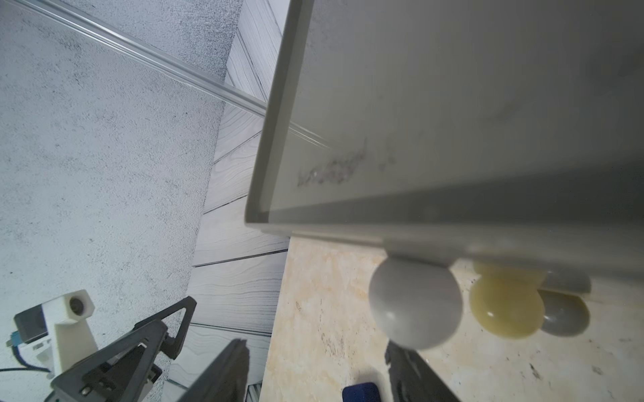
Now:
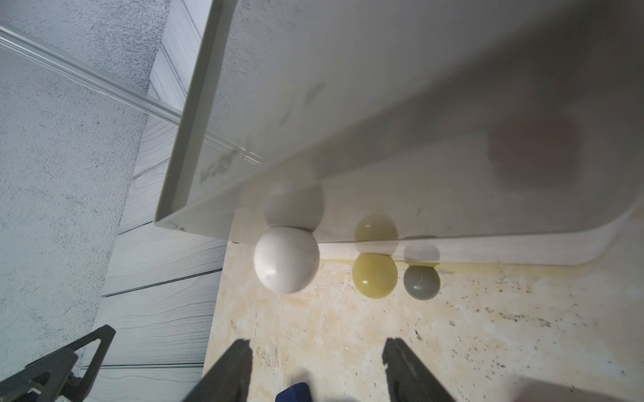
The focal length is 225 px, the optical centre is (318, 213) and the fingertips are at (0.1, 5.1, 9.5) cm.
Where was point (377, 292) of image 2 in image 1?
[509, 332]
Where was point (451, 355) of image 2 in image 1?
out of view
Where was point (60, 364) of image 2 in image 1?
[156, 328]
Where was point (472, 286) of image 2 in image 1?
[638, 326]
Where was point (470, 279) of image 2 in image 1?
[637, 317]
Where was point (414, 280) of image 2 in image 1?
[546, 310]
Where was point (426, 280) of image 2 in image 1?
[569, 313]
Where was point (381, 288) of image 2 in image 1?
[515, 328]
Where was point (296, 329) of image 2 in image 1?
[365, 325]
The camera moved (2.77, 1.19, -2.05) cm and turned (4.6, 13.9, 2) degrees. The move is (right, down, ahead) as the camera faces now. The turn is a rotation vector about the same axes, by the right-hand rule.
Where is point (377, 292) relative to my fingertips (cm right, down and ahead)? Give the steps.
Same point in image 1: (509, 332)
Lens distortion: small
With the camera's turn undone = (509, 332) rotated by (-4.6, -13.9, -2) degrees = (439, 330)
Shift in x = 439 - 377 = 62 px
Pixels from centre = 439 - 318 = 121 px
Depth = (focal length * move right - pixels from centre * move ahead) / shift = (225 * 2.77 - 121 * (-2.05)) / 62 = (623.25 - (-248.05)) / 62 = 871.3 / 62 = 14.1 cm
Right of the camera: about 3.7 cm
Down from the camera: about 4.6 cm
From the fingertips = (right, down, depth) - fingertips = (3.7, 4.6, 14.1) - (0.1, 5.1, 9.5) = (3.6, -0.5, 4.6) cm
Between the fingers? no
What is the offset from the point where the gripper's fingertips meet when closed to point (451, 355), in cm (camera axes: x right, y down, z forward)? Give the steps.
Same point in image 1: out of view, so can't triangulate
Depth by eye: about 19.1 cm
Right of the camera: about 11.4 cm
Down from the camera: about 11.2 cm
From the fingertips = (right, down, depth) - fingertips = (11.4, 11.2, 19.1) - (0.1, 5.1, 9.5) = (11.3, 6.1, 9.6) cm
Between the fingers? no
